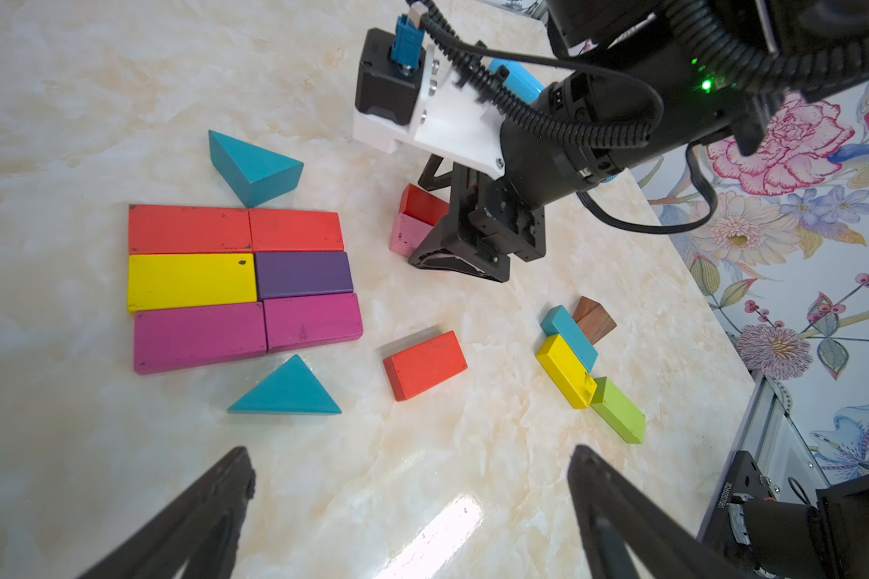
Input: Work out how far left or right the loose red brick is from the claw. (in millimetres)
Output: 9 to the right
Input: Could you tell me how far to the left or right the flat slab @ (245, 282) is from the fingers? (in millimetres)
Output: 100 to the left
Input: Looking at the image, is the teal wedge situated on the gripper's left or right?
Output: left
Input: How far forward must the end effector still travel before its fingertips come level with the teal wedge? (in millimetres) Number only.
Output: 155
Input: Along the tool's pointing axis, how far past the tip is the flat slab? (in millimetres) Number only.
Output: 112
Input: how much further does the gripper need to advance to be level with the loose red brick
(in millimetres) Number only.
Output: 120
